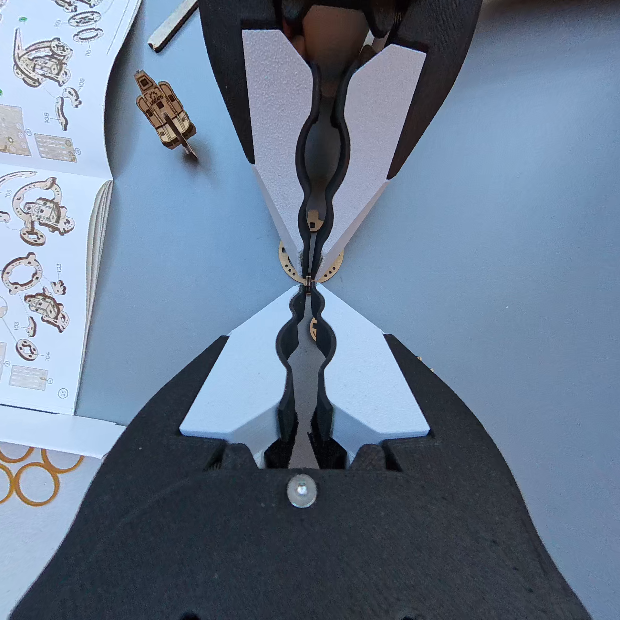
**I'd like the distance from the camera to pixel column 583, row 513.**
around 15.7 cm

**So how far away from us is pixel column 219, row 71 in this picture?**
around 9.4 cm

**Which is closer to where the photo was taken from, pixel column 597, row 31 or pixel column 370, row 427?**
pixel column 370, row 427

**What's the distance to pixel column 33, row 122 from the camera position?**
around 15.9 cm

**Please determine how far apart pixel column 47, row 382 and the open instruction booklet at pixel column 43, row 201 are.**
around 11.3 cm

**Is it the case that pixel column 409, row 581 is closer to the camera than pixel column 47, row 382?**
yes

